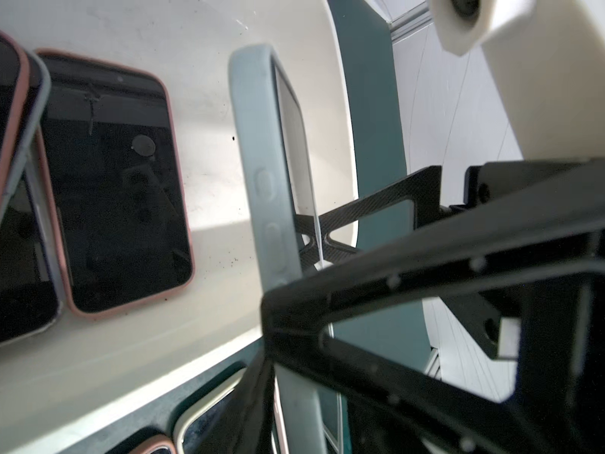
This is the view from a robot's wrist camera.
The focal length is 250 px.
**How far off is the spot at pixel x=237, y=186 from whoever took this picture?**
239 mm.

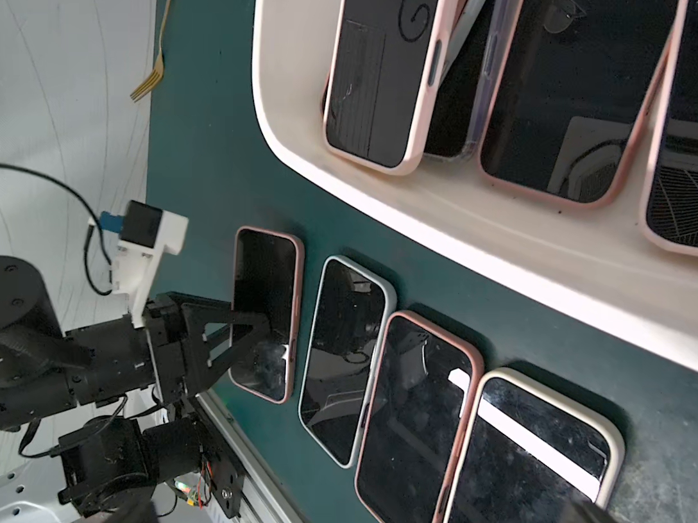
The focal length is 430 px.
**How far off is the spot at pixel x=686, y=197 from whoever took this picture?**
175 mm.

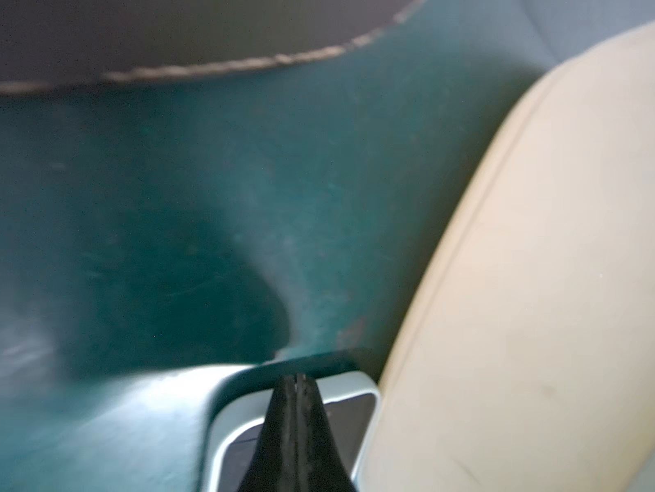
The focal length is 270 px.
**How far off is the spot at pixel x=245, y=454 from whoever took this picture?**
91 mm.

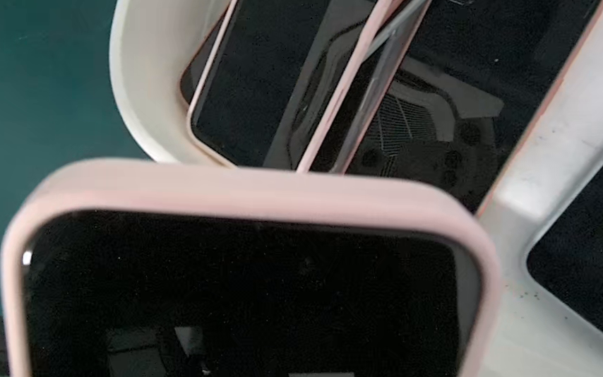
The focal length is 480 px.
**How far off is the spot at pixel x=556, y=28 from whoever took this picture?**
257 mm.

